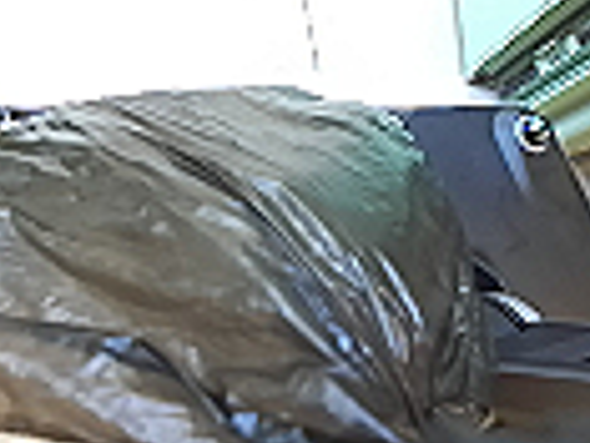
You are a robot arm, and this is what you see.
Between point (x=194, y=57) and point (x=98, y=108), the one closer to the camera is point (x=98, y=108).
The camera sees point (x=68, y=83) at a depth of 30.8 in.
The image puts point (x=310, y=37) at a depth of 36.2 in.
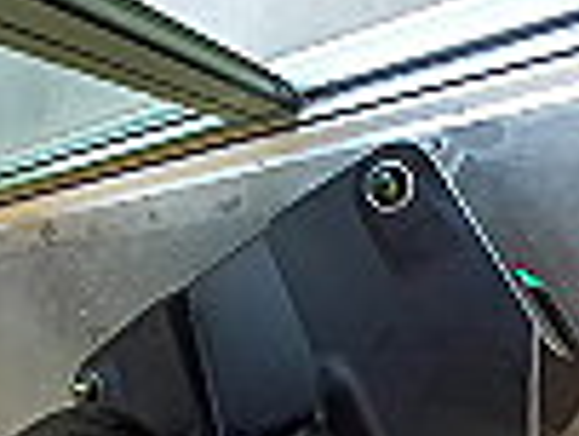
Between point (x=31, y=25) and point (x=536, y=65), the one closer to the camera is point (x=31, y=25).
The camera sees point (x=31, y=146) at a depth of 52.4 in.
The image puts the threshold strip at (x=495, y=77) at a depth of 29.4 in.
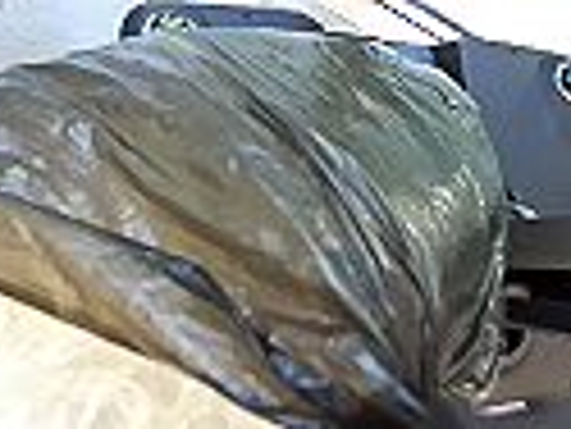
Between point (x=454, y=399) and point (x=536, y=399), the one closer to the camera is point (x=454, y=399).
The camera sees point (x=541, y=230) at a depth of 9.1 in.
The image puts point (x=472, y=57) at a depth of 22.0 in.
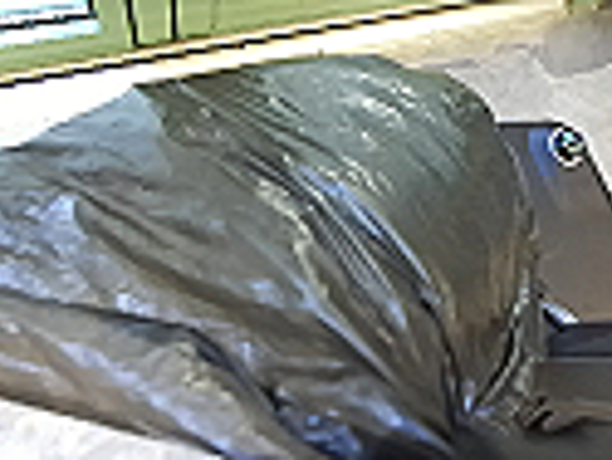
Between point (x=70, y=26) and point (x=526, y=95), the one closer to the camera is point (x=70, y=26).
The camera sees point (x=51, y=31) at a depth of 29.0 in.
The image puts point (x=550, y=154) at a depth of 23.8 in.
